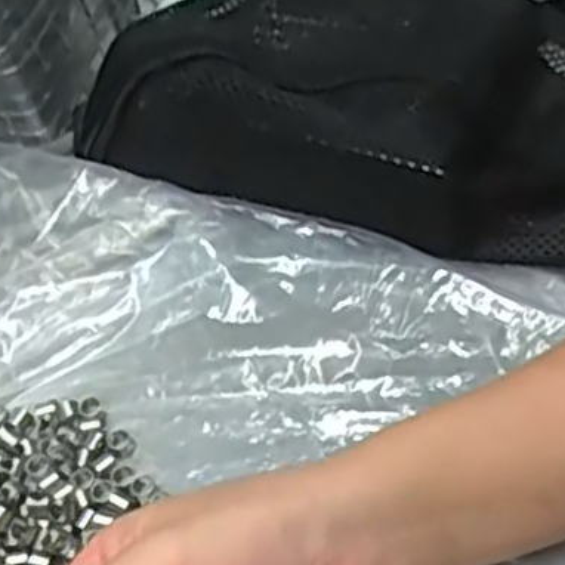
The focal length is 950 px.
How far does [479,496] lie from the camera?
11.77 inches

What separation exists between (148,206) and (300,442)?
0.141 m

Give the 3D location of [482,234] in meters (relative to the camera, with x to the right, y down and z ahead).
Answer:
(0.089, -0.021, 0.419)

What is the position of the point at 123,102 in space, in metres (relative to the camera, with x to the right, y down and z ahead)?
(-0.071, -0.080, 0.446)

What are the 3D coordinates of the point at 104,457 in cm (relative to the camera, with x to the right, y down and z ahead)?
(-7.3, 7.2, 39.0)

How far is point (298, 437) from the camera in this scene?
39.1cm

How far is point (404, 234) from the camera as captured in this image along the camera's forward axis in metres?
0.428

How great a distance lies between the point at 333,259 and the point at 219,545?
195mm

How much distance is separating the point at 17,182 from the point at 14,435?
4.90 inches

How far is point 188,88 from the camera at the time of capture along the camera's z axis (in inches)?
16.85

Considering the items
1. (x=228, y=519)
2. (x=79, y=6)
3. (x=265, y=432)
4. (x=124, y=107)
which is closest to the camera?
(x=228, y=519)

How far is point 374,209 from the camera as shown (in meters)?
0.427

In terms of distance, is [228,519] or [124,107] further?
[124,107]

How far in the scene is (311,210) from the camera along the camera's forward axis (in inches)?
17.40

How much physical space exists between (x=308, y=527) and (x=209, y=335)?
0.502 ft

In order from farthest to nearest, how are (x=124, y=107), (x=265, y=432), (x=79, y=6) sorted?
(x=79, y=6), (x=124, y=107), (x=265, y=432)

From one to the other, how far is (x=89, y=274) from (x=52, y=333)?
3.3 cm

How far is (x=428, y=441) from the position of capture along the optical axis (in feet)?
0.999

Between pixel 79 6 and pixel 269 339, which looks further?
pixel 79 6

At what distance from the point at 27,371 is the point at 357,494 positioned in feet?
0.641

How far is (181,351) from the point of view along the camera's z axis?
418 millimetres

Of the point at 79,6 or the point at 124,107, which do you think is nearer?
the point at 124,107

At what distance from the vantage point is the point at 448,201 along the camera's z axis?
412 millimetres
